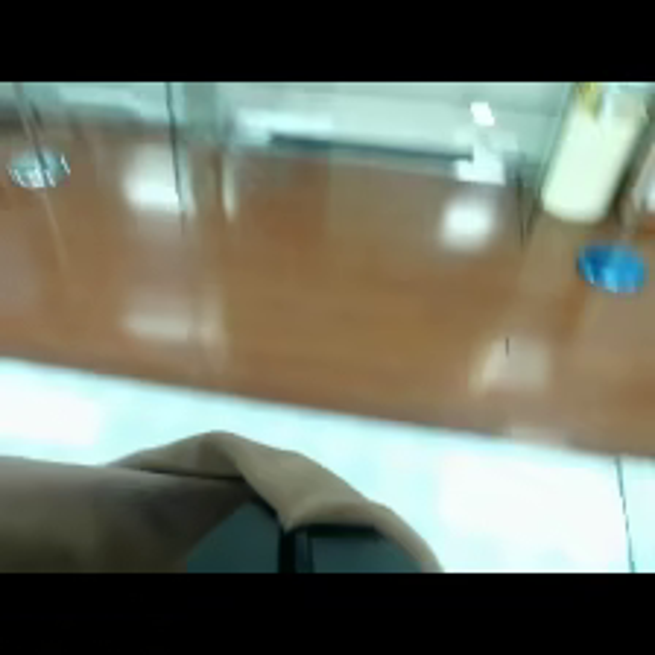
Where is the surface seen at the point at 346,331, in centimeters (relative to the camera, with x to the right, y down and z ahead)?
(8.3, -4.3, 89.9)

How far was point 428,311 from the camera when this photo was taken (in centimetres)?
92.9

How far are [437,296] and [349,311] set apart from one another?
0.428 ft

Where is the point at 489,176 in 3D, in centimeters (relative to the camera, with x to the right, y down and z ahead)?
(35.6, -32.5, 116.4)

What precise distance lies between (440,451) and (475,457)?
4.5 centimetres

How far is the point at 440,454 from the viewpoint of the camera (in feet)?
2.857

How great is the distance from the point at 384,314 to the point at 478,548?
1.078 feet

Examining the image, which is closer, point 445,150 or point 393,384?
point 393,384

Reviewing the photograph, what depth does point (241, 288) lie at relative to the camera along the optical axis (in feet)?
3.149

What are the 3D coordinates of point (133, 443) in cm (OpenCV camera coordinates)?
(-19.9, 10.4, 88.2)

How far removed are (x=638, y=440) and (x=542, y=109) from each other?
55.5 centimetres

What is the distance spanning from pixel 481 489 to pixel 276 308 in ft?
1.181

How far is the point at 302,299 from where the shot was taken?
94.3 centimetres

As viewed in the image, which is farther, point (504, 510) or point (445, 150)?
point (445, 150)

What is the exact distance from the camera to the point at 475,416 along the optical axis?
2.712 ft

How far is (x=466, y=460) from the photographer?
2.840 feet

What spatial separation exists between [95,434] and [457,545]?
48.2 centimetres

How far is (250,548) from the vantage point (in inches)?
5.58

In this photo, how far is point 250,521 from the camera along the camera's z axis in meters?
0.158

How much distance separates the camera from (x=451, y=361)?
0.864 meters
